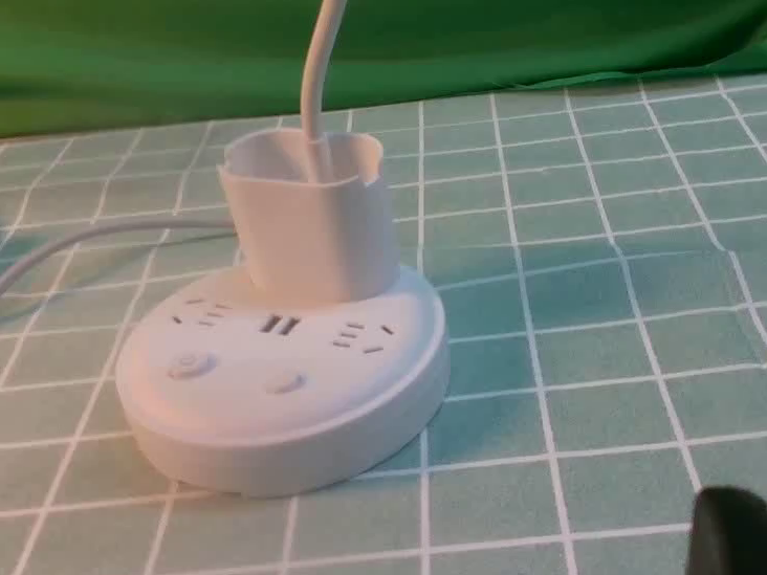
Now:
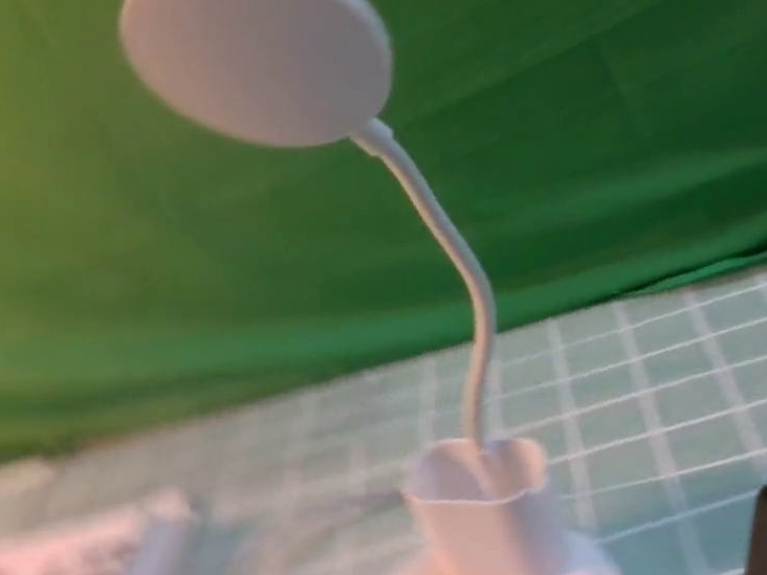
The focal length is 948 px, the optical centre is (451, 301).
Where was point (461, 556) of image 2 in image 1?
[274, 257]
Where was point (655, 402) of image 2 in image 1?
[511, 183]
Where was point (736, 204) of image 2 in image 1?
[635, 15]
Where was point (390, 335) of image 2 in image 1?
[242, 85]
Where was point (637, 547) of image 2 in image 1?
[467, 301]
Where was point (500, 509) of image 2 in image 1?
[323, 195]
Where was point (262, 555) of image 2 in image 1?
[49, 263]
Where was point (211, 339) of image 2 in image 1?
[35, 48]
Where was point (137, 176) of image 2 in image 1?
out of view
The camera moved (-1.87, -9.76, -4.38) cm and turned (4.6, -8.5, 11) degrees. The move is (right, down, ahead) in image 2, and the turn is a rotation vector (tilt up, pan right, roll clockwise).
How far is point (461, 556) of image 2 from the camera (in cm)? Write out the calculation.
In image 1: (274, 257)
Lens distortion: small
Without the rotation = (274, 257) rotated by (-4.6, 8.5, -11) degrees = (418, 354)
Parallax in y = 354 - 556 = -202 px
Pixels from centre = 354 - 301 = 53 px
Depth = (focal length * move down - pixels from centre * move ahead) / parallax = (948 * (-9.76) - 53 * (-4.38)) / (-202) = (-9252.48 - (-232.14)) / (-202) = -9020.34 / (-202) = 44.7 cm
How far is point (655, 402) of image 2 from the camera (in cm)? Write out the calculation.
In image 1: (511, 183)
Lens distortion: small
Without the rotation = (511, 183) rotated by (-4.6, 8.5, -11) degrees = (636, 235)
Parallax in y = 235 - 402 = -167 px
Pixels from centre = 235 - 301 = -66 px
Depth = (focal length * move down - pixels from centre * move ahead) / parallax = (948 * (-9.76) - (-66) * (-4.38)) / (-167) = (-9252.48 - 289.08) / (-167) = -9541.56 / (-167) = 57.1 cm
